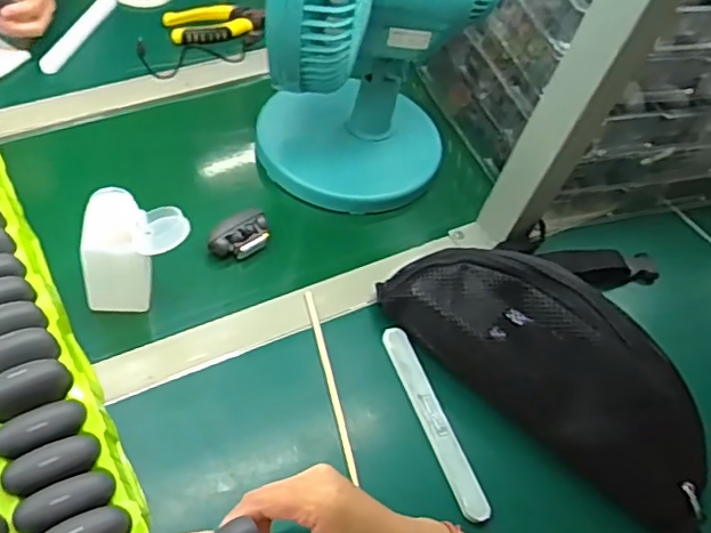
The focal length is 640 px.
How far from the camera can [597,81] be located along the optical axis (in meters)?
0.540

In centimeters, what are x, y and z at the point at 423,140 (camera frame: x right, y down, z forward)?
(6.9, -13.3, 74.9)

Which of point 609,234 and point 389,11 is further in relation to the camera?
point 609,234

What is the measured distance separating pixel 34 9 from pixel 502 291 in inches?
22.74

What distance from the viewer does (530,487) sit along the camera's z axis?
0.500 metres

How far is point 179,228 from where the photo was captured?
477 millimetres

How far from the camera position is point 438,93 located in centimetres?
82.7

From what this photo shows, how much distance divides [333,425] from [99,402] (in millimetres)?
187

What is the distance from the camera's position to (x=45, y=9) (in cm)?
70.3

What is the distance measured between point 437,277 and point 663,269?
377 millimetres

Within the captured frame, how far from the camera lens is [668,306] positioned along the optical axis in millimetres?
826

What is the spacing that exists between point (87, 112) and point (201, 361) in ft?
1.092

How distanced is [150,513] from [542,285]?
34.5 centimetres

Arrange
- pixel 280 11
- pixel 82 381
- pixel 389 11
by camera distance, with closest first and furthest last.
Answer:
pixel 82 381
pixel 280 11
pixel 389 11

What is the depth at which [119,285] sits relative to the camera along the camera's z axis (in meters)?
0.519

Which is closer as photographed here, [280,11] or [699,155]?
[280,11]

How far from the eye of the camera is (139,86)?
0.734m

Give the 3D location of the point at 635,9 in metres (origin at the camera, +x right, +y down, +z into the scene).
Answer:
(0.184, -0.170, 0.501)

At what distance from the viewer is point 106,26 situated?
0.783 metres

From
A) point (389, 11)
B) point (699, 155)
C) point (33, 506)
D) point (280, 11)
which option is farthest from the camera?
point (699, 155)

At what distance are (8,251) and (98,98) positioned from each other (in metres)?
0.254

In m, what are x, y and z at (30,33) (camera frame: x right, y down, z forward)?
(-0.360, -0.256, 0.693)

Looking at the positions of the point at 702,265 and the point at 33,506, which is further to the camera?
the point at 702,265
